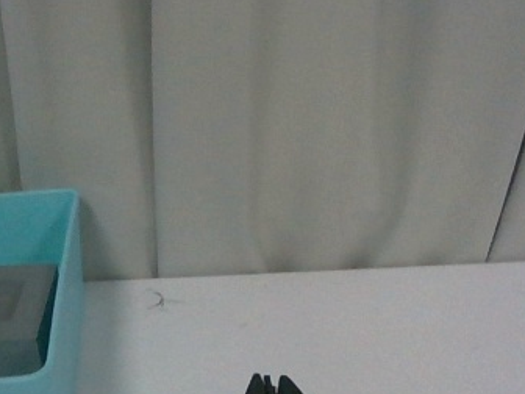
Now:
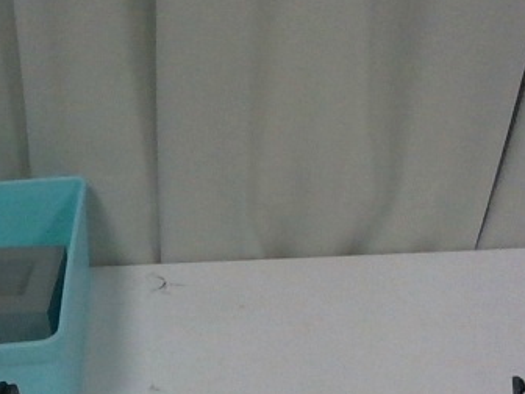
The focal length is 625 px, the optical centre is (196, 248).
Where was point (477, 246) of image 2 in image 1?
[488, 259]
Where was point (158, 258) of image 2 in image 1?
[155, 273]
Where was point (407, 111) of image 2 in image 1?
[416, 119]
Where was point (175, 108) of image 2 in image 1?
[173, 117]
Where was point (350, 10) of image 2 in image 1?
[358, 13]
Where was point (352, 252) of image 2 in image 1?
[358, 265]
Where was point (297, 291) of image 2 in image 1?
[301, 308]
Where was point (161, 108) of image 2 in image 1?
[158, 117]
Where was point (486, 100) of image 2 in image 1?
[500, 108]
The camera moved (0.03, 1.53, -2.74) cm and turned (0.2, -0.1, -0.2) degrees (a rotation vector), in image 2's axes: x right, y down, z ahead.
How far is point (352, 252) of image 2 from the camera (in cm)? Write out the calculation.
Match in image 1: (358, 265)
Lens distortion: small
Without the rotation = (358, 265) rotated by (-0.2, 0.1, 0.2) degrees = (359, 268)
Shift in y = 268 - 252 = 16 px
Pixels from centre = 268 - 248 = 20 px
Depth = (focal length * move down - pixels from centre * move ahead) / shift = (625 * 1.53 - 20 * (-2.74)) / 16 = (956.25 - (-54.8)) / 16 = 1011.05 / 16 = 63.2 cm
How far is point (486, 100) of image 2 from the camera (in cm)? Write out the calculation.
Match in image 1: (500, 108)
Lens distortion: small
Without the rotation = (500, 108) rotated by (-0.2, 0.1, 0.2) degrees = (502, 111)
Shift in x = 502 - 486 = 16 px
Pixels from centre = 502 - 196 = 306 px
Depth = (focal length * move right - pixels from centre * move ahead) / shift = (625 * 0.03 - 306 * (-2.74)) / 16 = (18.75 - (-838.44)) / 16 = 857.19 / 16 = 53.6 cm
